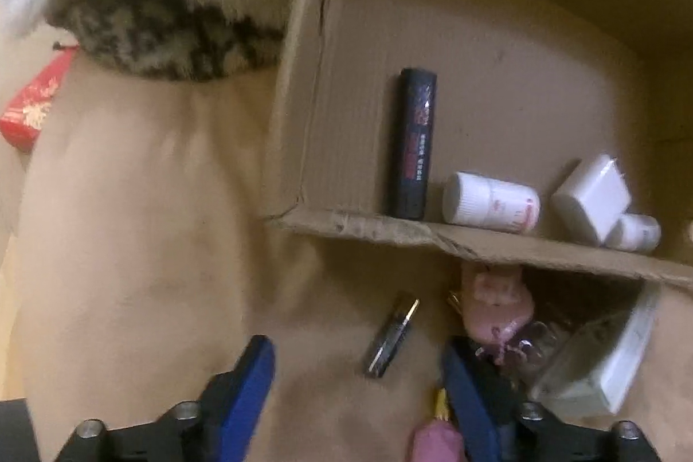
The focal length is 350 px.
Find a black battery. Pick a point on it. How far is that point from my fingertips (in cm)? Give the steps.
Where the fingertips would meet: at (357, 340), depth ≈ 13.1 cm
Black battery: at (418, 84), depth ≈ 16.7 cm
Forward = object depth - fingertip depth = 16.7 - 13.1 = 3.6 cm
Right of the fingertips ≈ 3.1 cm
Down from the fingertips ≈ -11.9 cm
Total distance = √(forward² + right² + down²) = √(3.6² + 3.1² + (-11.9)²) = 12.8 cm
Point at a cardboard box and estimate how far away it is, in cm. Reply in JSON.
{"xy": [570, 38], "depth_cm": 18.5}
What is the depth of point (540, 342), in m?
0.163
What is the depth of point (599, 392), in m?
0.109
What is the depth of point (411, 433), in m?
0.156
